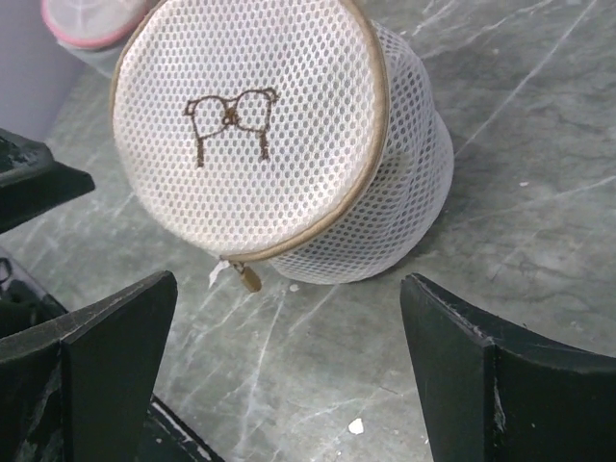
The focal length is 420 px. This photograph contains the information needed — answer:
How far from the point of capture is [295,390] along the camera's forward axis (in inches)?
11.41

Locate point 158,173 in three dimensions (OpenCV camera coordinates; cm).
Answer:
(-8.4, -3.2, 23.4)

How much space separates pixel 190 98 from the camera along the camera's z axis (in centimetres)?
23.1

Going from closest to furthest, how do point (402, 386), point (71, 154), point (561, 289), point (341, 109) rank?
point (341, 109), point (561, 289), point (402, 386), point (71, 154)

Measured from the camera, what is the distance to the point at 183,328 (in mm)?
366

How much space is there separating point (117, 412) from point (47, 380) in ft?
0.108

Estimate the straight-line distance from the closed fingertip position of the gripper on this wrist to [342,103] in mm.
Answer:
97

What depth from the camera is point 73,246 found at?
0.514 meters

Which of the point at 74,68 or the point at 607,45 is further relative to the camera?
the point at 74,68

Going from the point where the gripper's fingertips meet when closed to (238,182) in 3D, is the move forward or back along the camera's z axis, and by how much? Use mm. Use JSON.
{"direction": "forward", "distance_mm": 72}

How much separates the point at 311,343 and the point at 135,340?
195 millimetres

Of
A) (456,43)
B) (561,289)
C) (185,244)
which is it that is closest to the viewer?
(561,289)

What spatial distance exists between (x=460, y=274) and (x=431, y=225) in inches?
1.52

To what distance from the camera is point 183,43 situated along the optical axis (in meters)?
0.230

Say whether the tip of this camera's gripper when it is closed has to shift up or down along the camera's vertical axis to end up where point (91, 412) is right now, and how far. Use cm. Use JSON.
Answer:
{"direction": "down", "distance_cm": 2.2}

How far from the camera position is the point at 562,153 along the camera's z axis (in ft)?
0.823

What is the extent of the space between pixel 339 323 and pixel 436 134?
5.49 inches

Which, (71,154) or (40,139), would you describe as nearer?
(71,154)

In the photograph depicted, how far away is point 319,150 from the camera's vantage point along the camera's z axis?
20.6 centimetres

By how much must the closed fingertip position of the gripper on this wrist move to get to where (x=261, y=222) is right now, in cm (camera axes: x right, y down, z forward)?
(-1.7, -2.2, 6.6)

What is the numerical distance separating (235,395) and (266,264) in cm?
10.2

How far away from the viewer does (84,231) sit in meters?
0.512

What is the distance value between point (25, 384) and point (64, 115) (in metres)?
0.725

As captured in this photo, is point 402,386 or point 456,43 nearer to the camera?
point 402,386

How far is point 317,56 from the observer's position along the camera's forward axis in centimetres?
20.5

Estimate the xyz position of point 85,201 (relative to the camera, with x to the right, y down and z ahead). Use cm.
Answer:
(-28.9, -3.8, 53.6)

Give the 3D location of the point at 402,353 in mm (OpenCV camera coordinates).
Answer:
(59, 76, 259)
